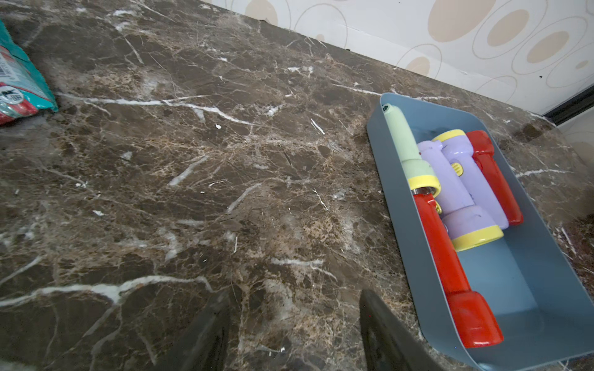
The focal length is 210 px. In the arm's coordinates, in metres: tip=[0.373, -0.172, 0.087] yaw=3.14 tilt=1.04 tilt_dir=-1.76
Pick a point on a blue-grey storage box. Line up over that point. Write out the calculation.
Blue-grey storage box: pixel (518, 269)
Going straight down, the gripper lands at: (264, 309)
Offset right in the picture ≈ 0.305 m
Offset up in the picture ≈ 0.039 m
Picture right, in the arm's axes = (cos(yaw), sin(yaw)) = (cos(3.14), sin(3.14)) = (-1.000, 0.002)
Picture up, in the arm's axes = (-sin(yaw), cos(yaw)) = (-0.002, -1.000)
Move = offset right × picture right + offset up × picture up = 0.305 × (-1.000, 0.002) + 0.039 × (-0.002, -1.000) = (-0.305, -0.038) m
Goal = tip + move = (0.373, -0.172) + (-0.305, -0.038) = (0.068, -0.210) m
Distance to move = √((-0.305)² + (-0.038)²) = 0.307 m
Lined up to begin with (within 0.02 m)? 0.307 ≥ 0.02, so no
